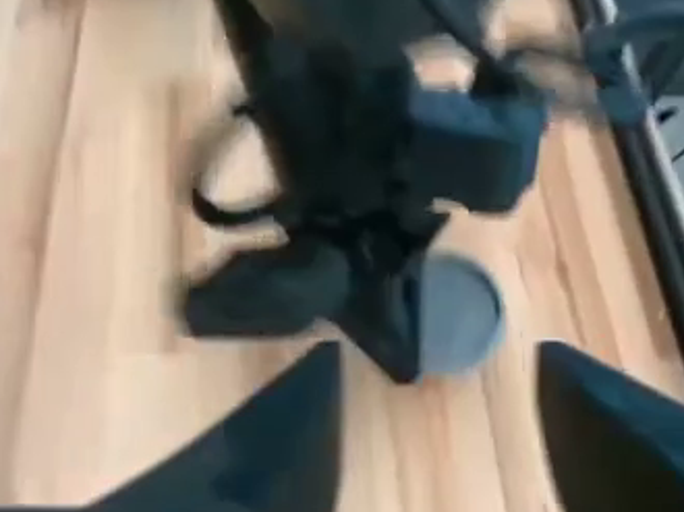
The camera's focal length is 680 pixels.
* **side offset the can at 457,311 (cm):** 3 right
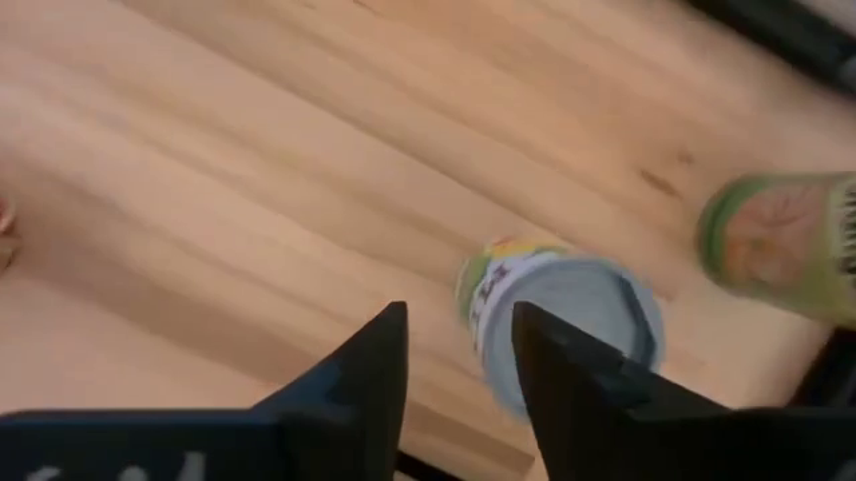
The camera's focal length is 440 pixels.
* **side offset the mixed-fruit can at 586,297 (cm):** 4 right
